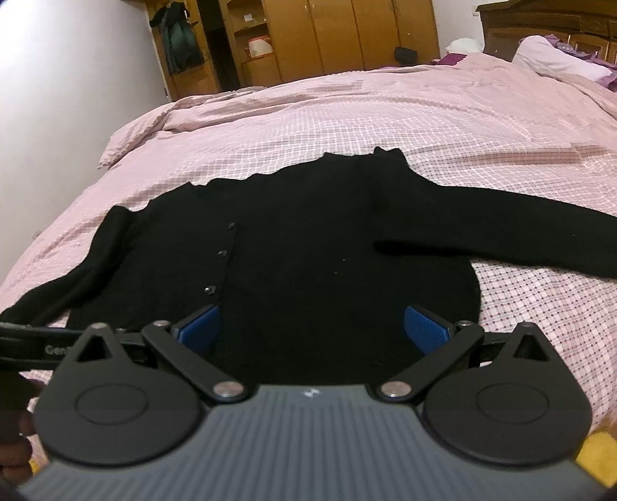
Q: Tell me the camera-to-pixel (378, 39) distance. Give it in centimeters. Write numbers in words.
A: Two hundred twenty centimetres.
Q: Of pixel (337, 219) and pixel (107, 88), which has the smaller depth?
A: Pixel (337, 219).
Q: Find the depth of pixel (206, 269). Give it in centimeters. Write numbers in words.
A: Twenty-seven centimetres.
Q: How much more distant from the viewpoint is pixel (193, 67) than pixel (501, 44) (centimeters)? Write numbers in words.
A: One hundred thirty-two centimetres.
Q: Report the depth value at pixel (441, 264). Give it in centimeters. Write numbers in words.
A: Twenty-three centimetres.
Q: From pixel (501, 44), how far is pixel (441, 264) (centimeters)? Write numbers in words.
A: One hundred eighty-four centimetres.
